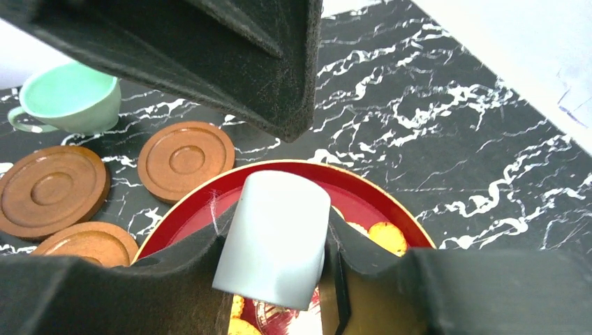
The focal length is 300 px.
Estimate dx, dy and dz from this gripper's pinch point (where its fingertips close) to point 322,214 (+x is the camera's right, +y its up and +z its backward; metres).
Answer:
(0.017, 0.002, 0.043)

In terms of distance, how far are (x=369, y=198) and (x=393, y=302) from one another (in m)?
0.305

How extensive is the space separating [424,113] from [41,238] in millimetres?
477

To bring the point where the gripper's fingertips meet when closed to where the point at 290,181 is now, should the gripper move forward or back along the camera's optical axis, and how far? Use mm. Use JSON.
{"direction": "back", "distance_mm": 42}

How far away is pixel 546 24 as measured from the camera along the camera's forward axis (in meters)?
0.434

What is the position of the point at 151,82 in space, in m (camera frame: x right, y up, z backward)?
(-0.035, 0.021, -0.071)

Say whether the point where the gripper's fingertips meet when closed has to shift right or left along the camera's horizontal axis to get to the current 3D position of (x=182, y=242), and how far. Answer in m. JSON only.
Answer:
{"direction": "left", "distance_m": 0.027}

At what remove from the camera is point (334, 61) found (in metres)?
0.471

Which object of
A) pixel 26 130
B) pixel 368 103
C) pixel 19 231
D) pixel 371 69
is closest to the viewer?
pixel 19 231

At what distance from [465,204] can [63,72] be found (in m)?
0.499

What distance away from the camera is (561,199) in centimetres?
37.4

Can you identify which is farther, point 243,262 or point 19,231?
point 19,231

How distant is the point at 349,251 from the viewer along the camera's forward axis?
0.267 feet

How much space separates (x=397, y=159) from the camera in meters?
0.385

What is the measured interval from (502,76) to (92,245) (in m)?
0.614

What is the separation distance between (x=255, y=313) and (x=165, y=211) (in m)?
0.144

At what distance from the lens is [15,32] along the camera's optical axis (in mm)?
390

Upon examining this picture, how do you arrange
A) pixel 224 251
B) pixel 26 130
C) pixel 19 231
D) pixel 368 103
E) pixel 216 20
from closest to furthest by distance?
pixel 216 20 → pixel 224 251 → pixel 19 231 → pixel 26 130 → pixel 368 103

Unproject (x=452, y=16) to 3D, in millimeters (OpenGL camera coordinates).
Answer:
(283, 280, -544)

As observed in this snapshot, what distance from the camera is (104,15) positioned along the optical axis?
0.065 metres

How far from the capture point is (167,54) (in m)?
0.075

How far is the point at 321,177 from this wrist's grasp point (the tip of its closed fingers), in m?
0.203

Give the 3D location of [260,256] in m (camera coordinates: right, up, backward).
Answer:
(-0.011, -0.026, -0.091)

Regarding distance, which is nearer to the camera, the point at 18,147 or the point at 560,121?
the point at 18,147

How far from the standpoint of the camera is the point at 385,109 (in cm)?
42.8

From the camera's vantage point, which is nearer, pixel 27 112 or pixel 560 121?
pixel 27 112

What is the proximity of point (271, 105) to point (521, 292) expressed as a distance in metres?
0.078
